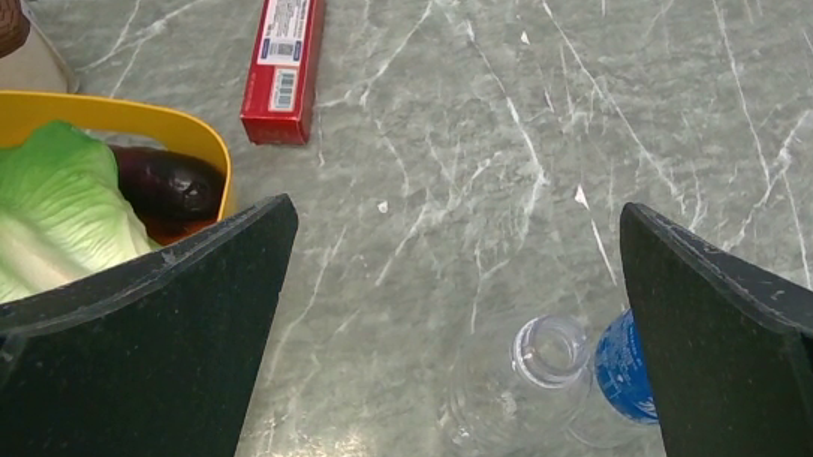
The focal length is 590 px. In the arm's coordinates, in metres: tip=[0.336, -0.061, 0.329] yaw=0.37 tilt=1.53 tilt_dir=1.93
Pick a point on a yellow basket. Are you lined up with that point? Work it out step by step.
Yellow basket: pixel (24, 110)
Spot straight below the gripper: (398, 443)
Error right in the picture ~ -0.263 m
Error up in the picture ~ 0.164 m
Picture right, in the arm's axes = (cos(yaw), sin(yaw)) = (cos(0.37), sin(0.37)) = (0.932, 0.362)
Picture up, in the arm's axes = (-sin(yaw), cos(yaw)) = (-0.362, 0.932)
Move = error right * picture right + error up * picture up = -0.263 * (0.932, 0.362) + 0.164 * (-0.362, 0.932) = (-0.304, 0.058) m
Target = tip + move = (0.336, -0.061) + (-0.304, 0.058) = (0.032, -0.003) m
Distance to move = sqrt((-0.304)**2 + 0.058**2) = 0.309 m
Lined up (within 0.02 m)? 0.309 >= 0.02, so no
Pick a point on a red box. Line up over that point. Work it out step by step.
Red box: pixel (280, 81)
Spot straight below the gripper: (398, 443)
Error right in the picture ~ -0.129 m
Error up in the picture ~ 0.268 m
Picture right, in the arm's axes = (cos(yaw), sin(yaw)) = (cos(0.37), sin(0.37)) = (0.932, 0.362)
Picture up, in the arm's axes = (-sin(yaw), cos(yaw)) = (-0.362, 0.932)
Move = error right * picture right + error up * picture up = -0.129 * (0.932, 0.362) + 0.268 * (-0.362, 0.932) = (-0.217, 0.203) m
Target = tip + move = (0.336, -0.061) + (-0.217, 0.203) = (0.119, 0.142) m
Distance to move = sqrt((-0.217)**2 + 0.203**2) = 0.297 m
Lined up already (within 0.02 m)? 0.297 >= 0.02, so no
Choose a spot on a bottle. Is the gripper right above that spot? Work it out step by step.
Bottle: pixel (527, 358)
Spot straight below the gripper: (398, 443)
Error right in the picture ~ 0.044 m
Error up in the picture ~ 0.001 m
Picture right, in the arm's axes = (cos(yaw), sin(yaw)) = (cos(0.37), sin(0.37)) = (0.932, 0.362)
Picture up, in the arm's axes = (-sin(yaw), cos(yaw)) = (-0.362, 0.932)
Move = error right * picture right + error up * picture up = 0.044 * (0.932, 0.362) + 0.001 * (-0.362, 0.932) = (0.041, 0.017) m
Target = tip + move = (0.336, -0.061) + (0.041, 0.017) = (0.377, -0.044) m
Distance to move = sqrt(0.041**2 + 0.017**2) = 0.044 m
Lined up (within 0.02 m)? 0.044 >= 0.02, so no
